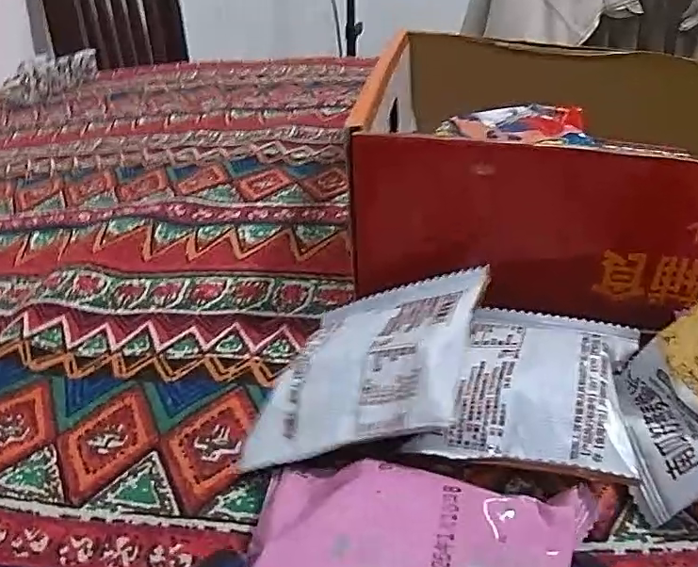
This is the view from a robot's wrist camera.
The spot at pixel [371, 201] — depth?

24.0 centimetres

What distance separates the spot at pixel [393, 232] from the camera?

24.5 centimetres

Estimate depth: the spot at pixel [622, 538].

16.5 centimetres

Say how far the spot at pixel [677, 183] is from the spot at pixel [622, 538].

11.9 centimetres

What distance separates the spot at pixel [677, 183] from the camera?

21.5 centimetres

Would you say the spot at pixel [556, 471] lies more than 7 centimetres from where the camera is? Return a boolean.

True

